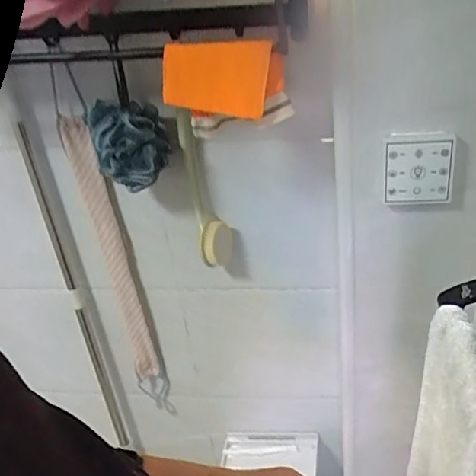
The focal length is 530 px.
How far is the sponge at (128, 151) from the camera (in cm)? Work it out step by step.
Opposite edges: (133, 100), (132, 193)
Real size ≈ 14.5 cm
Size in the image = √((133 - 132)² + (193 - 100)²) = 93 px
Distance from the camera = focal length · real size / size in the image = 530 · 14.5 / 93 = 82.6 cm
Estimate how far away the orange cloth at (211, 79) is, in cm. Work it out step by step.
Opposite edges: (162, 78), (268, 78)
Real size ≈ 13.0 cm
Size in the image = 268 - 162 = 106 px
Distance from the camera = focal length · real size / size in the image = 530 · 13.0 / 106 = 65.0 cm
